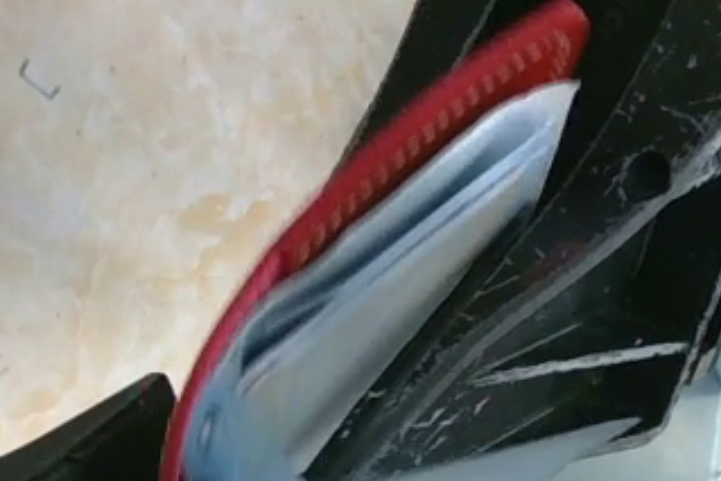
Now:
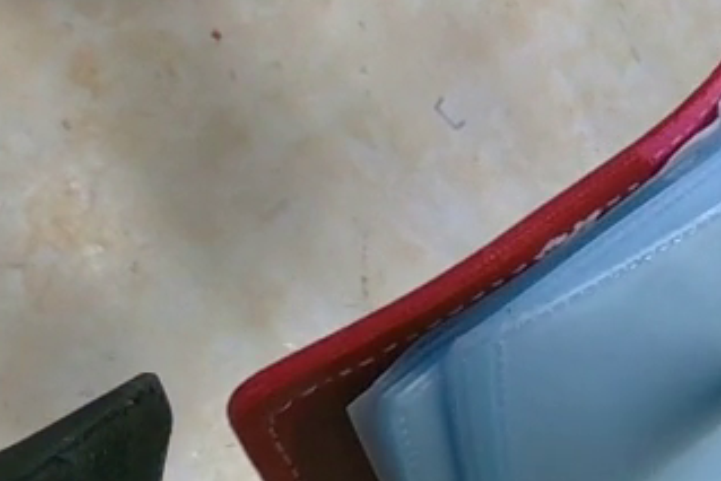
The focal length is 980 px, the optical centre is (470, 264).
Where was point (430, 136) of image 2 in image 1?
[17, 111]
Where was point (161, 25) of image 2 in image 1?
out of view
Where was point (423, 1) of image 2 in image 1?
out of view
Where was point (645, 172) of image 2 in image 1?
moved
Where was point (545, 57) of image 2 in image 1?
out of view
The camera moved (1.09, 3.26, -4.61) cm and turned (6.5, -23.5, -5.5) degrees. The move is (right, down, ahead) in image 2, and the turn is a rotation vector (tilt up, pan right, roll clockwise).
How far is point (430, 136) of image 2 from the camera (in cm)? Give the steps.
In image 1: (17, 111)
Lens distortion: small
Without the rotation = (17, 111) rotated by (-6.5, 23.5, 5.5) degrees = (460, 213)
Parallax in y = 213 - 136 = 77 px
Pixels from centre = 213 - 264 = -51 px
Depth = (focal length * move down - pixels from centre * move ahead) / parallax = (980 * 3.26 - (-51) * (-4.61)) / 77 = (3194.8 - 235.11) / 77 = 2959.69 / 77 = 38.4 cm
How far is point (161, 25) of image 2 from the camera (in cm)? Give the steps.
In image 1: out of view, so can't triangulate
Depth ≈ 32.4 cm
